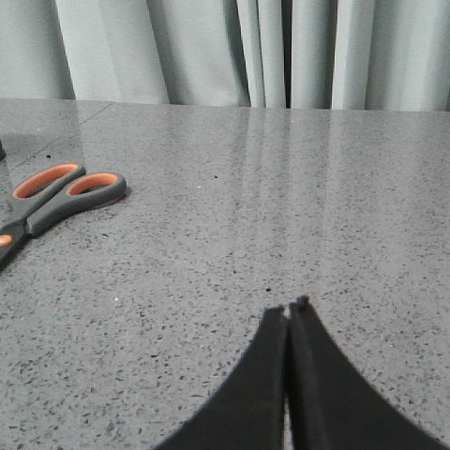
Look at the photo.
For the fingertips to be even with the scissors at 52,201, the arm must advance 22.5 centimeters.
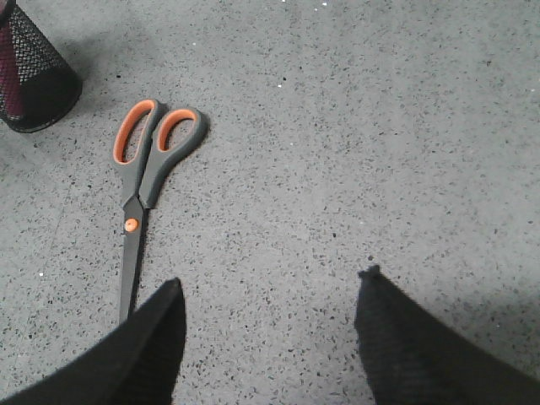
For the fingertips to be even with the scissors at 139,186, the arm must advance 20.7 centimeters.
